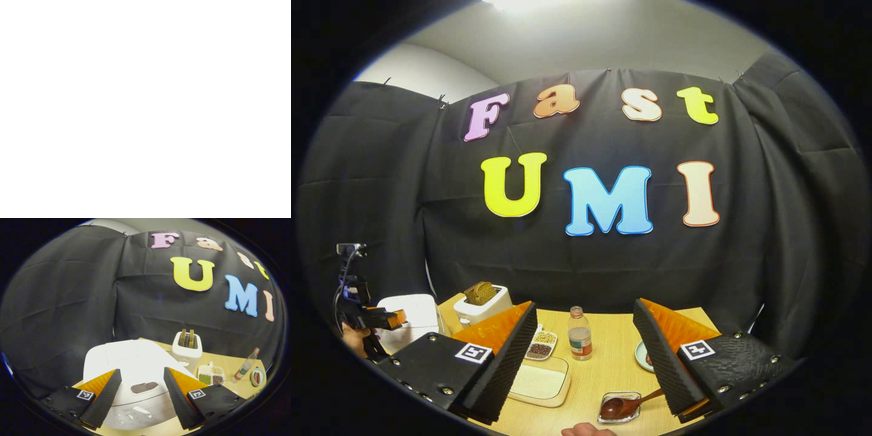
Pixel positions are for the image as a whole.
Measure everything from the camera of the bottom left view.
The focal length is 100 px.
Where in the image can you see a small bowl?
[257, 377]

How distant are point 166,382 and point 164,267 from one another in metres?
0.82

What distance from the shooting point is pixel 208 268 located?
0.48 meters

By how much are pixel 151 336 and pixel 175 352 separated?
0.49m

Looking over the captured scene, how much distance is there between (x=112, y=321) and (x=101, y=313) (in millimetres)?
158

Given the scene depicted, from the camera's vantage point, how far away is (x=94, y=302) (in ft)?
2.29

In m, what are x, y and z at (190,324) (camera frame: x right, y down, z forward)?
(0.347, -0.021, 0.688)

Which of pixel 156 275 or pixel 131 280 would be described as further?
pixel 131 280

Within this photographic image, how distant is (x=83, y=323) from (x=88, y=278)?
0.42 metres

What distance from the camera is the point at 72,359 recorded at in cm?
62.0

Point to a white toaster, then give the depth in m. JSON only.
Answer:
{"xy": [187, 349], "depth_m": 0.372}

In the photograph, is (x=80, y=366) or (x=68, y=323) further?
(x=80, y=366)

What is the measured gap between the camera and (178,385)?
8.8 centimetres

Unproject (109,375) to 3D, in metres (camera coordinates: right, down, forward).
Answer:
(-0.052, 0.081, 0.118)

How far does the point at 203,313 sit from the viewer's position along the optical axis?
2.042 ft

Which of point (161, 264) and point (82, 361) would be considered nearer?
point (161, 264)

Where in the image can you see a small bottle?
[246,365]

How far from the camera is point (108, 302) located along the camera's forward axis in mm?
801

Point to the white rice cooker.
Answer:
[128,360]

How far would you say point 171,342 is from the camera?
2.620ft

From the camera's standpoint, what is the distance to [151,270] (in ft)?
2.21
